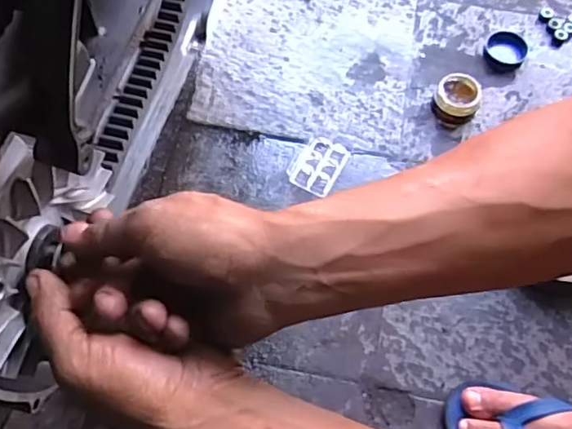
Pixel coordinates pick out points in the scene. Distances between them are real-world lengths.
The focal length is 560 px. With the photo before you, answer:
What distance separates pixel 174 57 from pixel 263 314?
11.59 inches

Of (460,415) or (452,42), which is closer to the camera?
(460,415)

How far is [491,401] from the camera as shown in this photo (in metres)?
0.588

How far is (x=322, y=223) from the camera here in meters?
0.287

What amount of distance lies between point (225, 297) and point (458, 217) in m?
0.127

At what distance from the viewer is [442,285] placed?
305 mm

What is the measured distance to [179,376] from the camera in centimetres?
29.5

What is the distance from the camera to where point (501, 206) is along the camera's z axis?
0.952 feet

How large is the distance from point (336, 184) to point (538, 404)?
13.35 inches

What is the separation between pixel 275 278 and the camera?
0.285 metres

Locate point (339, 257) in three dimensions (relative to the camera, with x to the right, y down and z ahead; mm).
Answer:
(27, 22, 287)

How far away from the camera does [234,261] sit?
0.918 feet

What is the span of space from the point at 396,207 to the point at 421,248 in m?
0.024

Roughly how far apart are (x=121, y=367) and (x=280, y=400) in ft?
0.288

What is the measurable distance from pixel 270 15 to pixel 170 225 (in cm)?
65.4

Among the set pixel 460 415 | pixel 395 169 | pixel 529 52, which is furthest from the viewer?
pixel 529 52

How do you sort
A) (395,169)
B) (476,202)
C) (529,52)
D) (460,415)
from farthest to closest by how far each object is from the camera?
(529,52)
(395,169)
(460,415)
(476,202)

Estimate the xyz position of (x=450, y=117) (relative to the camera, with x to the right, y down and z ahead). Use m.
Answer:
(0.225, -0.132, 0.769)

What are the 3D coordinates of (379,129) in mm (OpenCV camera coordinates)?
(129, -117, 773)

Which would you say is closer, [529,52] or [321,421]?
[321,421]

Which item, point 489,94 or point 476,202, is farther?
point 489,94

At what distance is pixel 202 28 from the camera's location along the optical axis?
52.8 cm

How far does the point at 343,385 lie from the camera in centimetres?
62.7
